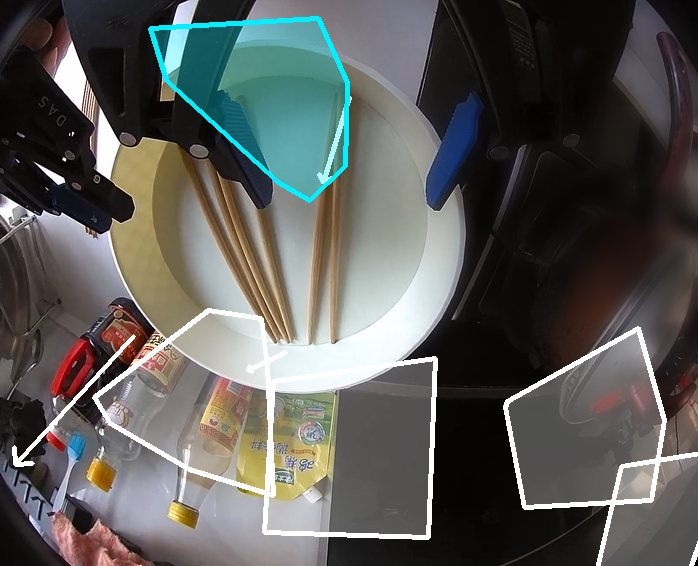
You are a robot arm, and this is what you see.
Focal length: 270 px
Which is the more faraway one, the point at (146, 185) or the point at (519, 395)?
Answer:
Farther: the point at (519, 395)
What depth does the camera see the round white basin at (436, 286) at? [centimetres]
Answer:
The depth is 19 cm.
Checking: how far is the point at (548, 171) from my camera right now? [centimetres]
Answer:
19 cm.
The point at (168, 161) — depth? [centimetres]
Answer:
Maybe 19 cm.
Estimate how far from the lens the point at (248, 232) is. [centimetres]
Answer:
The point at (248, 232) sits about 22 cm away.
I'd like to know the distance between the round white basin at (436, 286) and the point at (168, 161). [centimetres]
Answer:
Roughly 26 cm.
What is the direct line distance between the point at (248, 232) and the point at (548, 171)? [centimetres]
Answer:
It comes to 29 cm.
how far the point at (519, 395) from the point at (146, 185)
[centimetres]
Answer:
It's about 61 cm.
